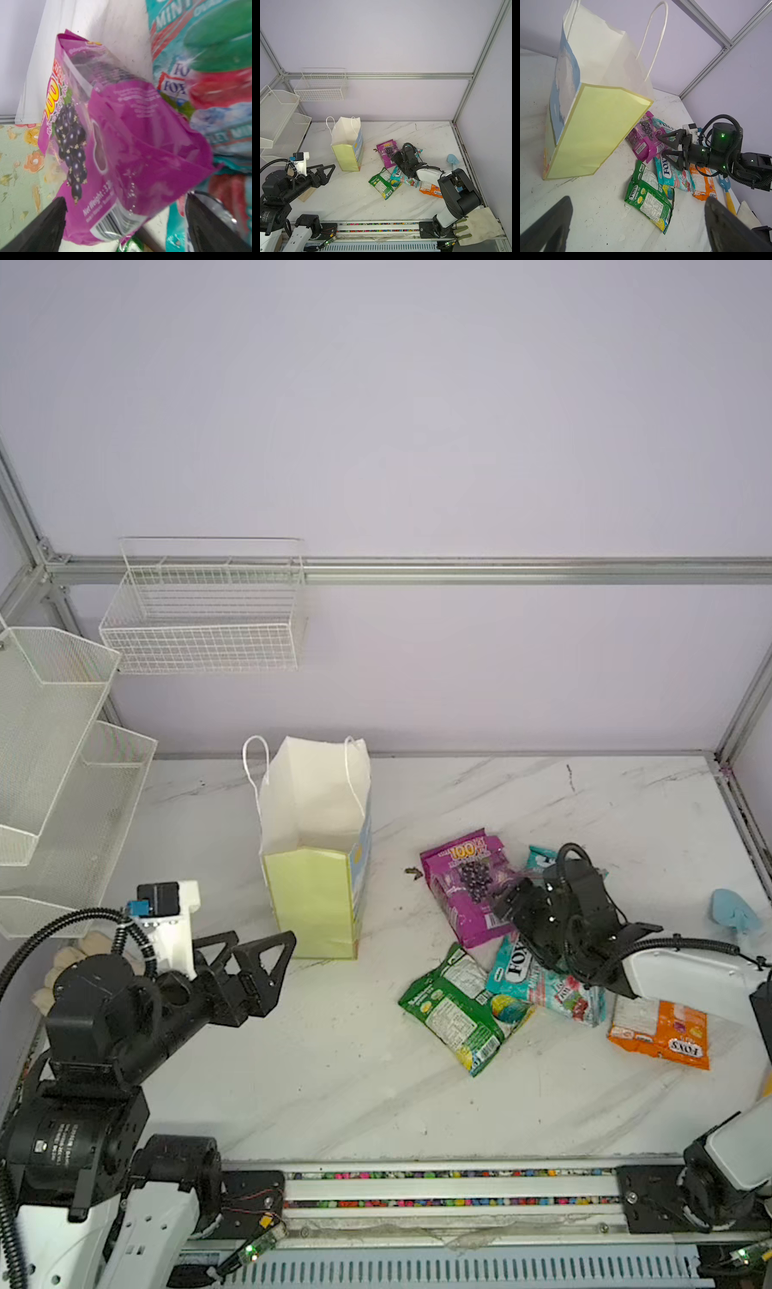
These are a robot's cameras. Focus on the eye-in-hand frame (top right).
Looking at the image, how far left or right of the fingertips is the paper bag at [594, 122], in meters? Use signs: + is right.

-0.066

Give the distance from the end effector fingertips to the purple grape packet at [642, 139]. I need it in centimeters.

36.3

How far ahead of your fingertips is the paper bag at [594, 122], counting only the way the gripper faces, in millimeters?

121

